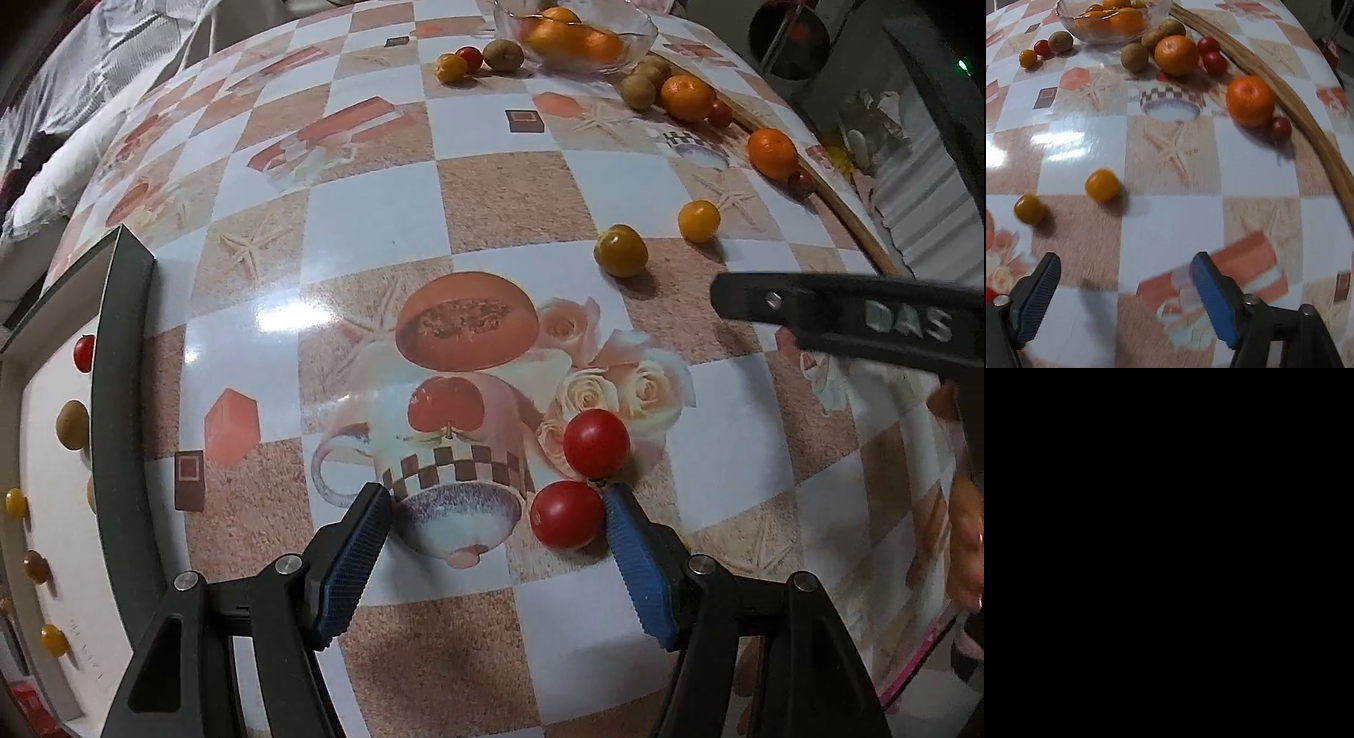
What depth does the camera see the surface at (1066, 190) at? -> 14.1 cm
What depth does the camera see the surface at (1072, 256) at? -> 12.7 cm
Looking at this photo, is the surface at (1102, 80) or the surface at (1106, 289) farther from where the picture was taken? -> The surface at (1102, 80)
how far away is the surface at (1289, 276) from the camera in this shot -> 13.0 cm
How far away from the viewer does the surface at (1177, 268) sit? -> 12.9 cm
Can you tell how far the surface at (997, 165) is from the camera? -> 14.5 cm
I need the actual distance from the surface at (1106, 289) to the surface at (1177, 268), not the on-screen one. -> 4.6 cm
